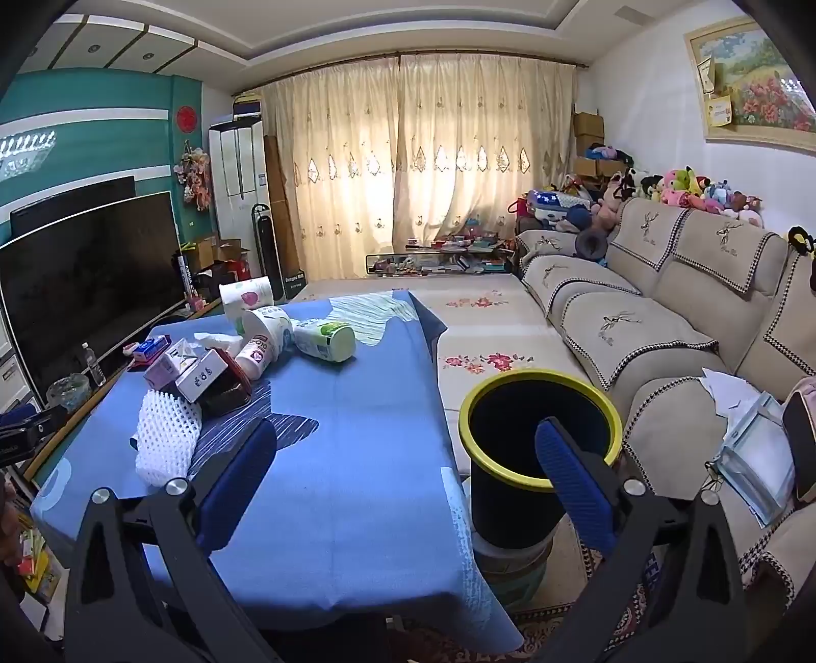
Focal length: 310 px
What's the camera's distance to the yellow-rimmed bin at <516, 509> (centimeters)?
35.5 centimeters
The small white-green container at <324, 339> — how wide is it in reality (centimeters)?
5.8 centimeters
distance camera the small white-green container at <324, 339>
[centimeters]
43.4 centimeters
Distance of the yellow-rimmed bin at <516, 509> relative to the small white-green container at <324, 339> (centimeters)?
35.8 centimeters
